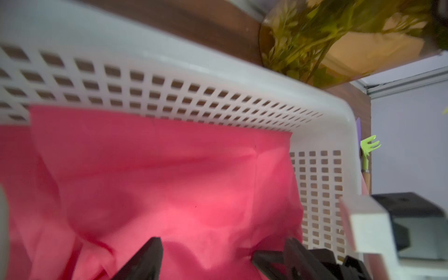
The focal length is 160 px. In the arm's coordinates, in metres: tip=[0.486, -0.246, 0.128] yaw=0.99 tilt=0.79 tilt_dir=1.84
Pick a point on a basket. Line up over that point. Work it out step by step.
Basket: pixel (80, 57)
Spot straight below the gripper: (190, 215)
Gap right in the picture ≈ -0.072 m
Gap up in the picture ≈ 0.088 m
Picture right, in the arm's axes = (cos(yaw), sin(yaw)) = (cos(0.99), sin(0.99)) = (0.549, 0.836)
Picture up, in the arm's axes = (-sin(yaw), cos(yaw)) = (-0.836, 0.549)
Move = gap right × picture right + gap up × picture up = -0.072 × (0.549, 0.836) + 0.088 × (-0.836, 0.549) = (-0.113, -0.012) m
Target = tip + move = (0.486, -0.246) + (-0.113, -0.012) = (0.373, -0.258) m
Length of the move = √((-0.113)² + (-0.012)²) = 0.114 m
Lined up to begin with (within 0.02 m)? 0.114 ≥ 0.02, so no
